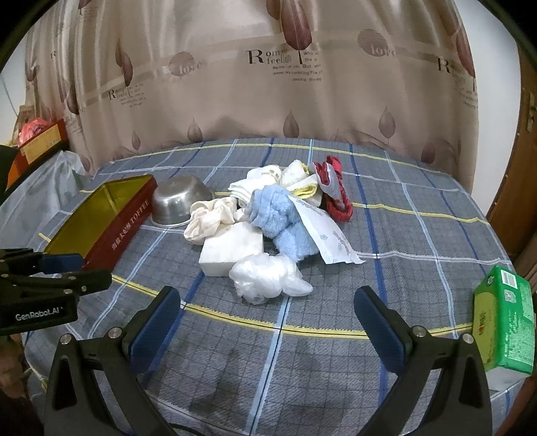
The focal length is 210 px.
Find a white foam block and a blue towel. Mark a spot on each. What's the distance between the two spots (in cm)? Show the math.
White foam block: at (232, 248), depth ≈ 22.7 cm
Blue towel: at (279, 215), depth ≈ 23.1 cm
Offset across the image ≈ 6.4 cm
Depth offset = 23.1 - 22.7 = 0.4 cm
Distance = sqrt(offset across the image^2 + depth offset^2) = sqrt(6.4^2 + 0.4^2) = 6.4 cm
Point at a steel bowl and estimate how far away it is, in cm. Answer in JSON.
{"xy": [180, 201], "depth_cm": 30.6}
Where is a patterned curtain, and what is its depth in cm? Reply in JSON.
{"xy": [269, 84], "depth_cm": 43.5}
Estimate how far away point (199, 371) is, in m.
0.144
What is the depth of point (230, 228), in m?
0.251
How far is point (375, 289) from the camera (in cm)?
20.0
